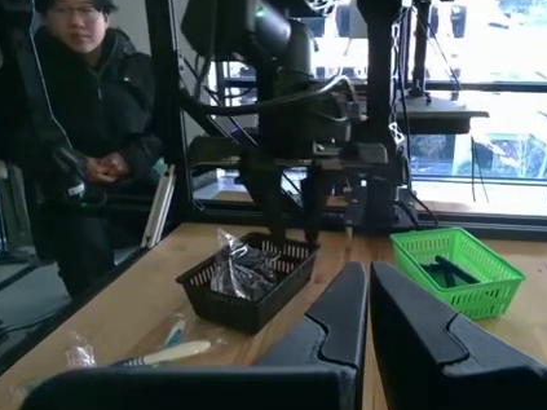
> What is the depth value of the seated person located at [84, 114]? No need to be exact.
It's about 141 cm away.
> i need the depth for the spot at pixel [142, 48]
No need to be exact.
It's roughly 161 cm from the lens.
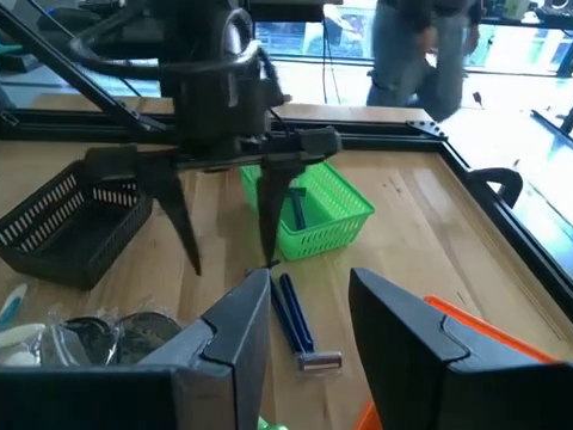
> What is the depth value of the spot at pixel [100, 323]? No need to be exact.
It's about 33 cm away.
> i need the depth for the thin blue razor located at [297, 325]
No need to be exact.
It's roughly 36 cm from the lens.
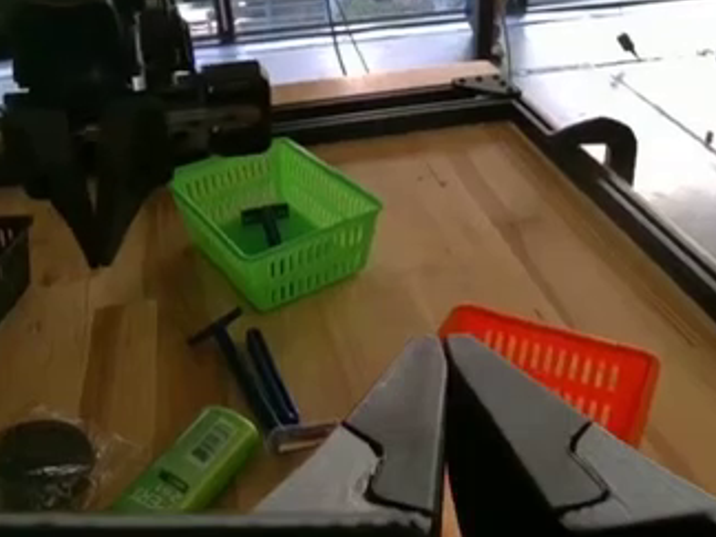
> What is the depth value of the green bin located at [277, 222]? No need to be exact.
It's about 59 cm away.
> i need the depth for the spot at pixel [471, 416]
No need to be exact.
It's roughly 8 cm from the lens.
